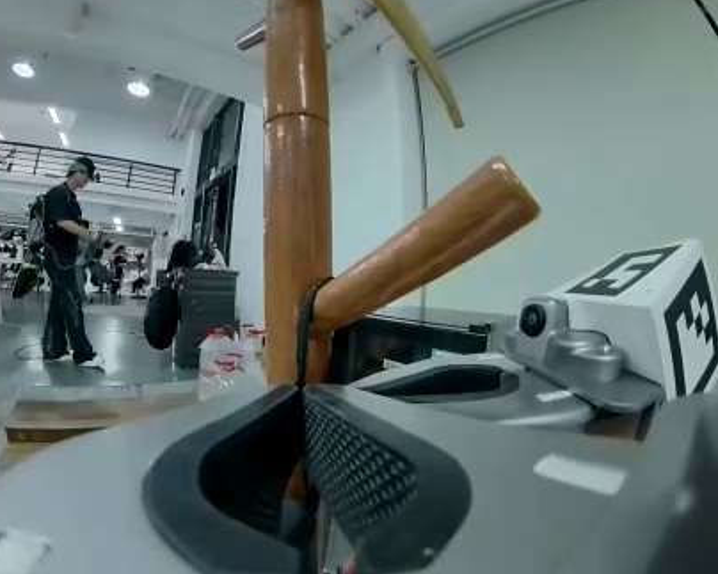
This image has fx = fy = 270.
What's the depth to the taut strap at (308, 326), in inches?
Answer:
4.8 inches.
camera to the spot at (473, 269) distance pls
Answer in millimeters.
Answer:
1390 millimeters.
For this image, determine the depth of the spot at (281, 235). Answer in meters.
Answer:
0.105 meters.
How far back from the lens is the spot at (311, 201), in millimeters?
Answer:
107 millimeters.
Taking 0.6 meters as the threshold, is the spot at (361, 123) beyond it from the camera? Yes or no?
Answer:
Yes.
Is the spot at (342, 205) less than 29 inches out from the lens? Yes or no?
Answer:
No.
